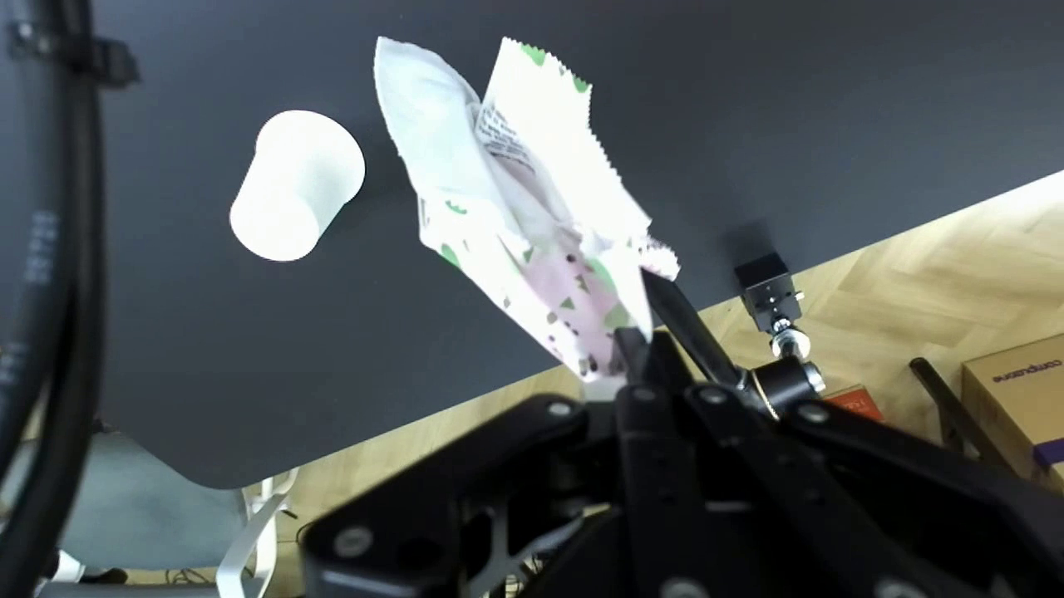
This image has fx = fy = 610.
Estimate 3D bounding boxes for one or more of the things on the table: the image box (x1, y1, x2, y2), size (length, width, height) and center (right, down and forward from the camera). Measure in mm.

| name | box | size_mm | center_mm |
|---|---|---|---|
| white cup | [229, 110, 365, 262] | [71, 68, 116] | [-181, -93, 480] |

